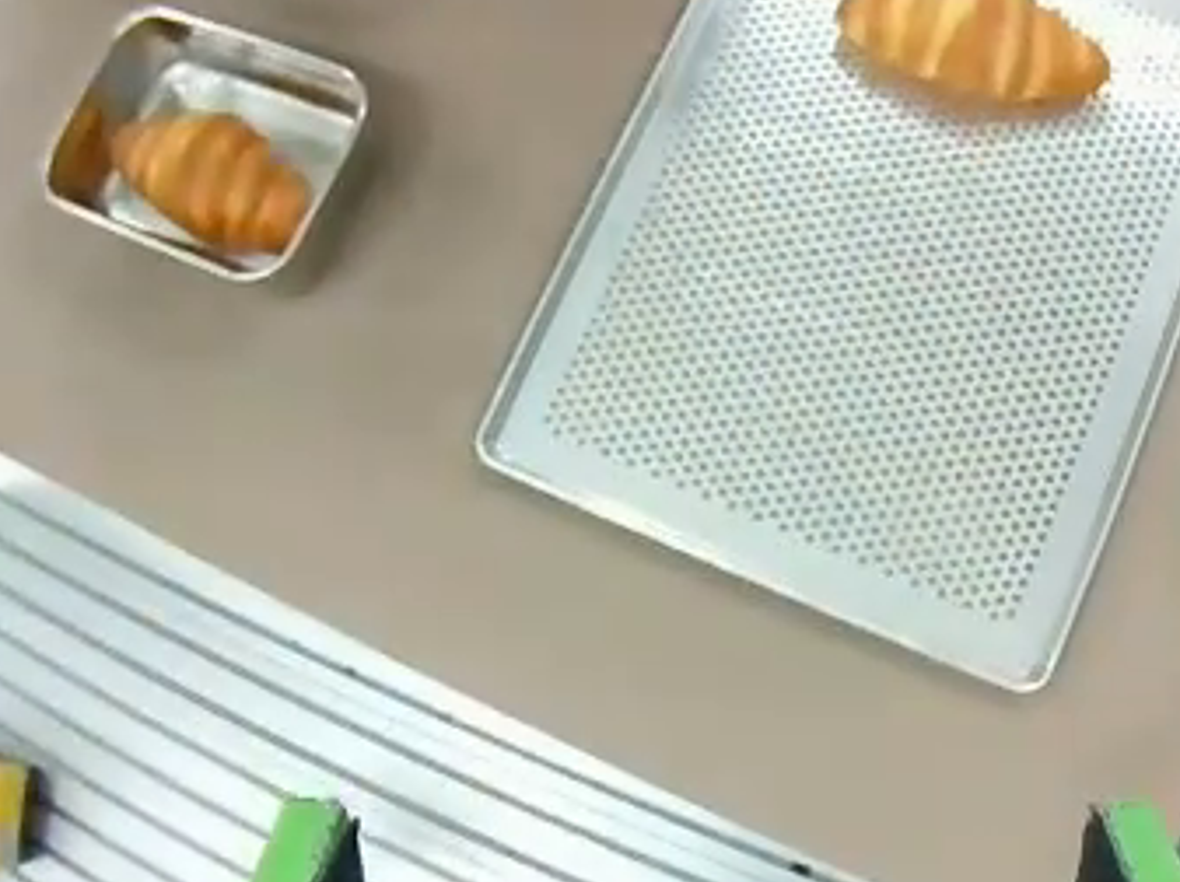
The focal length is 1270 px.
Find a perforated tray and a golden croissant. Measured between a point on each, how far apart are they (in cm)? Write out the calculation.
Perforated tray: pixel (852, 330), depth ≈ 63.4 cm
Golden croissant: pixel (964, 33), depth ≈ 60.9 cm
Gap in the image plane ≈ 16.1 cm
Depth gap = 63.4 - 60.9 = 2.5 cm
Straight-line distance = √(gap in the image plane² + depth gap²) = √(16.1² + 2.5²) = 16.3 cm
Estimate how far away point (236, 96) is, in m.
0.687
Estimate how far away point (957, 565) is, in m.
0.609
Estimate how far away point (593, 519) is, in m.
0.630
